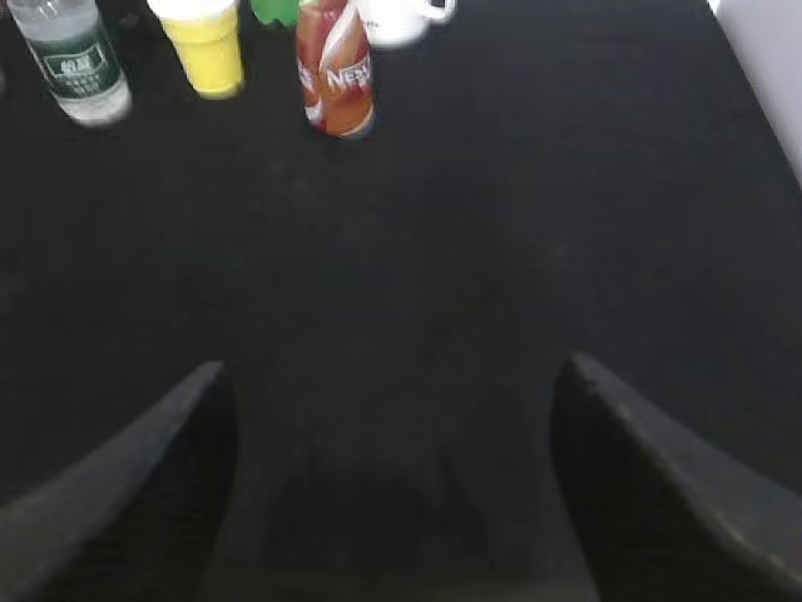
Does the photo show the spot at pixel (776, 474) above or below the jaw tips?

below

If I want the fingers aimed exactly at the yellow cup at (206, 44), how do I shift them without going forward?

14.3 cm left, 3.9 cm up

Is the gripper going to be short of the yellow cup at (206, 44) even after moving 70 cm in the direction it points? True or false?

false

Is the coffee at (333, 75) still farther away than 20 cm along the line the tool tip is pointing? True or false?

true

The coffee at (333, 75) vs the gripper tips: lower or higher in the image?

higher

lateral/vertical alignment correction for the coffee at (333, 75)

3.8 cm left, 2.3 cm up

